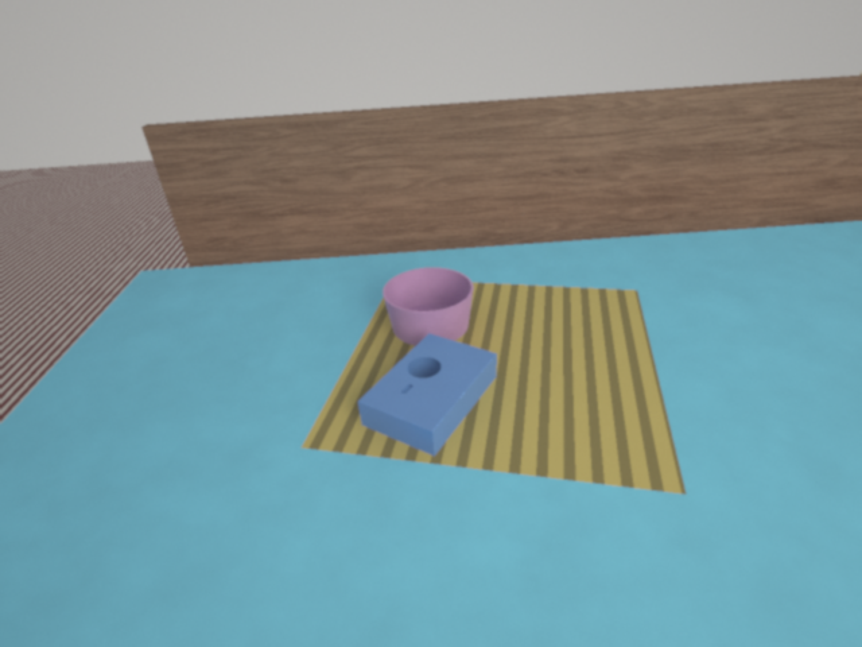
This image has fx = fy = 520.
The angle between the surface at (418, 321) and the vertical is 8°.
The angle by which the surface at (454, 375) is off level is 0°.
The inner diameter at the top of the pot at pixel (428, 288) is 9.8 centimeters.
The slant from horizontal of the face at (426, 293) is 82°.
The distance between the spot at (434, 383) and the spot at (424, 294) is 18.8 centimeters.
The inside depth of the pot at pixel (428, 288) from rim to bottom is 4.6 centimeters.
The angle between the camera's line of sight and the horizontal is 33°.
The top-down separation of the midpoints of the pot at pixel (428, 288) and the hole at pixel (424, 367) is 11.9 centimeters.
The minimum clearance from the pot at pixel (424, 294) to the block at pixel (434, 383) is 1.2 centimeters.
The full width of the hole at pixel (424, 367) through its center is 3.3 centimeters.
